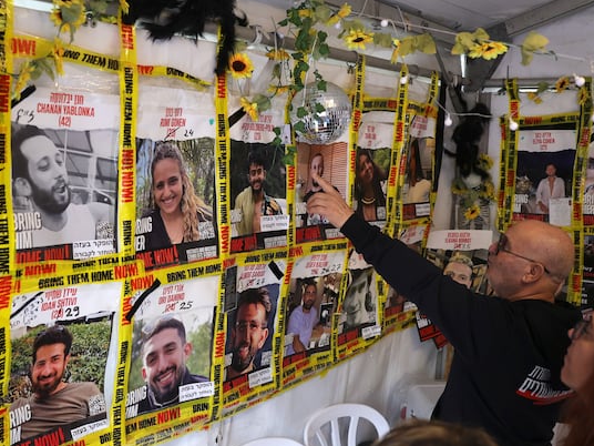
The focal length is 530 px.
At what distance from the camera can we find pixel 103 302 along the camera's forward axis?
4.21 ft

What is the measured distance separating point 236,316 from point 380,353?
1.07 meters

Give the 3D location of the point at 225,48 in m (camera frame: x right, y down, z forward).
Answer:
(-0.20, -0.48, 1.44)

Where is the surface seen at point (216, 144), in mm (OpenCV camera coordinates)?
(-231, -223, 1504)

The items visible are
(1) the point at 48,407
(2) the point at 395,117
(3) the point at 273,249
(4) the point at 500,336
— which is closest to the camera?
(1) the point at 48,407

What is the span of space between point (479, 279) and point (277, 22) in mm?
1679

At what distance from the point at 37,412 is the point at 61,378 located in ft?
0.29

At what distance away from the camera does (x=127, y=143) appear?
1272 millimetres

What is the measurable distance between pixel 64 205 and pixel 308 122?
0.77m

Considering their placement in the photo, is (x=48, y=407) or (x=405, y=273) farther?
(x=405, y=273)

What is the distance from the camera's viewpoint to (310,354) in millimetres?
2023

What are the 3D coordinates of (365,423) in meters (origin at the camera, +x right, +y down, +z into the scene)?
(0.31, 0.93, 2.49)

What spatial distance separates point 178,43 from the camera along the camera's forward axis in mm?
1370

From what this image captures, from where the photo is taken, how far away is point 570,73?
2.61 m

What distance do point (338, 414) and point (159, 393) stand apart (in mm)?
914

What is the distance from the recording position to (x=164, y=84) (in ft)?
4.44

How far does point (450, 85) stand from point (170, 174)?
164cm

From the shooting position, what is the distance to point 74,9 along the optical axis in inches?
42.0

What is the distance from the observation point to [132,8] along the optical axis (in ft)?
4.03

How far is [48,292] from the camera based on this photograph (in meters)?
1.17

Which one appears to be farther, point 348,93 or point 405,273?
point 348,93

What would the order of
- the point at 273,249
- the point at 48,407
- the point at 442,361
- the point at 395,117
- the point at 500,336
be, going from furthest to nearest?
the point at 442,361 → the point at 395,117 → the point at 273,249 → the point at 500,336 → the point at 48,407

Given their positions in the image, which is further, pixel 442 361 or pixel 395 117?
pixel 442 361
